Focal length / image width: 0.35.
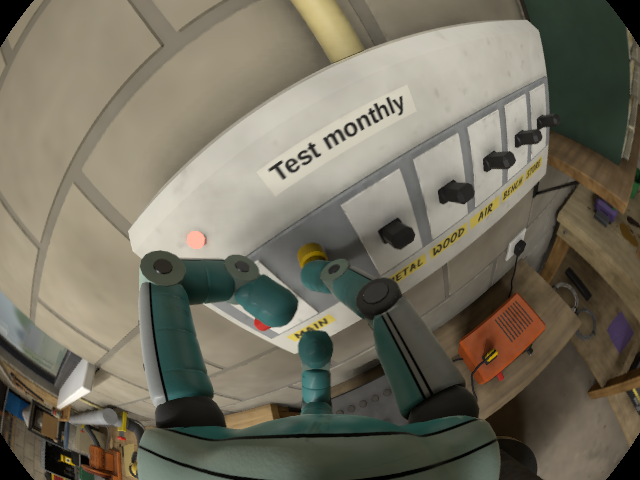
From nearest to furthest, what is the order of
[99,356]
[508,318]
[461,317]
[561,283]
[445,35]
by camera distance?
[445,35] → [99,356] → [508,318] → [461,317] → [561,283]

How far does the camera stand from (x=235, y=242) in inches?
5.21

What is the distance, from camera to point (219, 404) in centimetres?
55.6

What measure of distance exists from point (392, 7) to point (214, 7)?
0.172m

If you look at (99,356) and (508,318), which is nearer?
(99,356)

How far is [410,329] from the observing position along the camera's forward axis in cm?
6.0

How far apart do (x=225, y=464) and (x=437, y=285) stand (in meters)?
0.506

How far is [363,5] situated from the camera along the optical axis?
0.428ft

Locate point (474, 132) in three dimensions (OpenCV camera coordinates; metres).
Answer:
(0.113, -0.079, 0.124)

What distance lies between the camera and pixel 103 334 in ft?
0.869

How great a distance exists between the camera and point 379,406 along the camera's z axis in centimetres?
40.7

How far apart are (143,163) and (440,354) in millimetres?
258

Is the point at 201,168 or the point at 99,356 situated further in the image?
the point at 99,356

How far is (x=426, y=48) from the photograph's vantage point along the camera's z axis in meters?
0.091

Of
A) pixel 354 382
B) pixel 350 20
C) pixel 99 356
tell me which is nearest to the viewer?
pixel 350 20

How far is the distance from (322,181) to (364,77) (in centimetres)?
6.4

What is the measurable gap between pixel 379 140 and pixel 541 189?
635 millimetres

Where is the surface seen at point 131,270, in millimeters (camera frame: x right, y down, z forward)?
(-248, 40, 221)

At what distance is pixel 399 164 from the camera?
12.8 centimetres

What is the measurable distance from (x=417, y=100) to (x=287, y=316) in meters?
0.138

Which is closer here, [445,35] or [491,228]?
[445,35]

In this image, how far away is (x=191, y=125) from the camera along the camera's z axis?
162 mm

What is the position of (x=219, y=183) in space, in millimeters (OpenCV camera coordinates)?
(-53, -30, 109)
